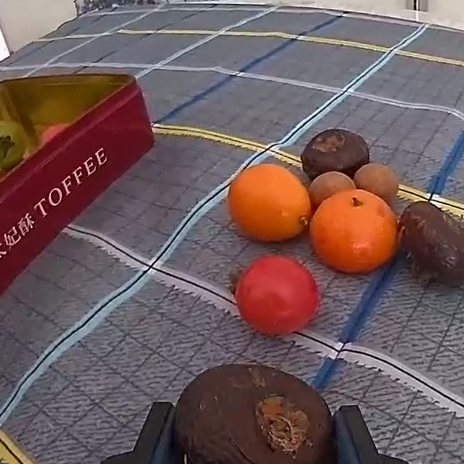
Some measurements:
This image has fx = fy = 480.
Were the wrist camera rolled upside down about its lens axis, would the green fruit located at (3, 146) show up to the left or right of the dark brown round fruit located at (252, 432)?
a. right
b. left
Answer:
a. right
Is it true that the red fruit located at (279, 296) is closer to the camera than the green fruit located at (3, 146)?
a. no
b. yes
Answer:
b. yes
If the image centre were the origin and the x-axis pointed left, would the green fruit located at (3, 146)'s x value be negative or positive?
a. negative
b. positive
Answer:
b. positive
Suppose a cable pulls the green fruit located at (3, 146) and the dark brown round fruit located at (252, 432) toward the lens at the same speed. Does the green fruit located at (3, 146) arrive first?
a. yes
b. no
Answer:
b. no
